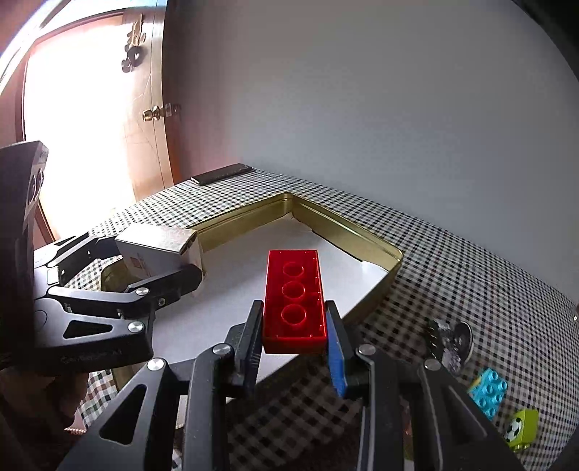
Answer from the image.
> Am I right that the red building brick is wider than 2 cm? Write 1 for yes and 0 for no.
1
> Estimate how far from the lens the box is. Answer in centimetres. Reply in plain English.
The camera is 12.8 cm from the box.
> Say the depth of the red building brick. Answer in centimetres. Reply in plain English.
The depth is 11.3 cm.
